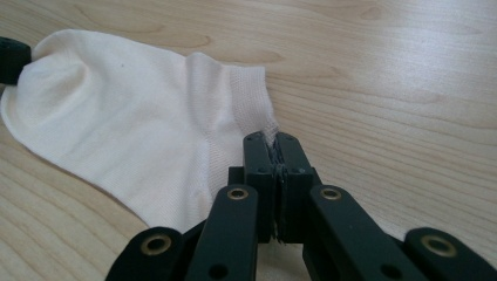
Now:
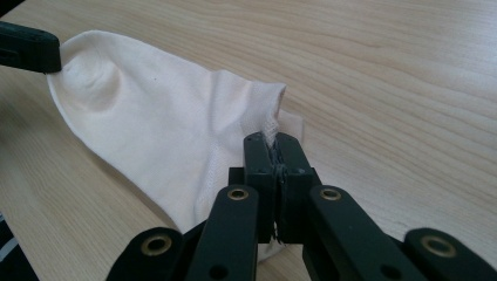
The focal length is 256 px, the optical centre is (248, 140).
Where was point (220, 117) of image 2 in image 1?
moved
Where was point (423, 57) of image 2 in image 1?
hidden
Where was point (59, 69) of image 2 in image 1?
moved
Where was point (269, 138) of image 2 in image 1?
moved
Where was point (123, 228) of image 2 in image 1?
out of view
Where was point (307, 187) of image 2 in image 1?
on the gripper
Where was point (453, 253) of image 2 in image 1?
on the gripper
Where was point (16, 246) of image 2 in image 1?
out of view
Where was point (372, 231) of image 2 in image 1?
on the gripper
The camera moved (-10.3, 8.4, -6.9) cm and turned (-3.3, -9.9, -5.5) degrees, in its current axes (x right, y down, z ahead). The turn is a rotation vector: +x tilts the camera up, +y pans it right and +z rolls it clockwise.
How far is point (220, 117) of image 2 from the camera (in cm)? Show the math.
In image 1: it moved, so can't triangulate
Estimated depth ≈ 13.6 cm
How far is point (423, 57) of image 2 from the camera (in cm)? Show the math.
In image 1: hidden, so can't triangulate
Estimated depth ≈ 17.1 cm
